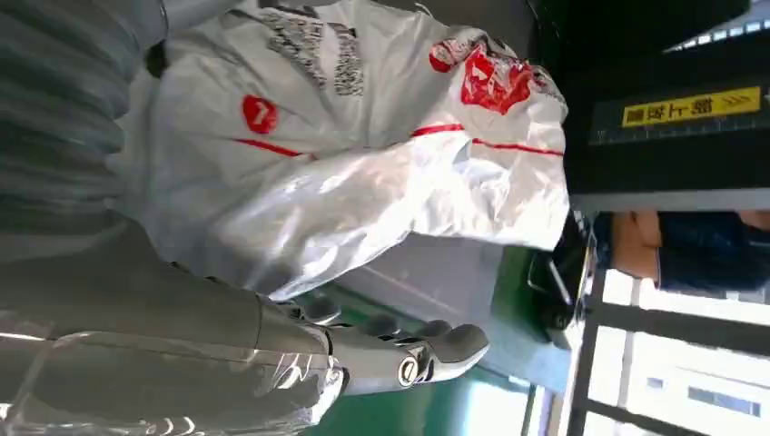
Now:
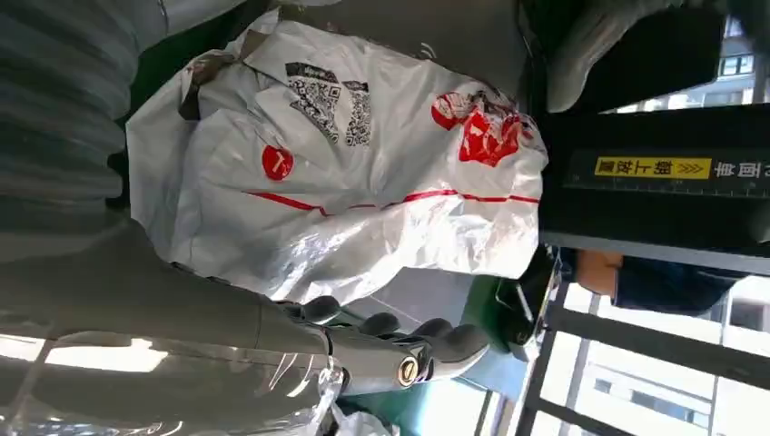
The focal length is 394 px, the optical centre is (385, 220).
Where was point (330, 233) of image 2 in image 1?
[322, 176]
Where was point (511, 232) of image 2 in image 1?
[535, 189]
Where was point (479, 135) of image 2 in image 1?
[483, 79]
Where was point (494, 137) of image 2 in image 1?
[501, 84]
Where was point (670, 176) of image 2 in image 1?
[712, 114]
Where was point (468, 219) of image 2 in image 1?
[481, 167]
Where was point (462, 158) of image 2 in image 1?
[466, 101]
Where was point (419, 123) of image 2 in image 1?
[418, 72]
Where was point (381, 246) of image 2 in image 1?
[386, 192]
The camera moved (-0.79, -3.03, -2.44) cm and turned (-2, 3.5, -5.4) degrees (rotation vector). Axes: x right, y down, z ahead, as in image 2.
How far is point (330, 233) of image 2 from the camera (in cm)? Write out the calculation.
Same point in image 1: (322, 176)
Lens distortion: small
With the camera's turn undone = (322, 176) rotated by (2, -3.5, 5.4) degrees = (302, 154)
Parallax in y = 154 - 233 = -79 px
Pixels from centre = 154 - 220 = -66 px
Depth = (focal length * move down - pixels from centre * move ahead) / parallax = (394 * (-3.03) - (-66) * (-2.44)) / (-79) = (-1193.82 - 161.04) / (-79) = -1354.86 / (-79) = 17.2 cm
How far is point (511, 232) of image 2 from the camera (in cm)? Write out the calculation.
Same point in image 1: (535, 189)
Lens distortion: small
With the camera's turn undone = (535, 189) rotated by (2, -3.5, 5.4) degrees = (511, 189)
Parallax in y = 189 - 232 = -43 px
Pixels from centre = 189 - 220 = -31 px
Depth = (focal length * move down - pixels from centre * move ahead) / parallax = (394 * (-3.03) - (-31) * (-2.44)) / (-43) = (-1193.82 - 75.64) / (-43) = -1269.46 / (-43) = 29.5 cm
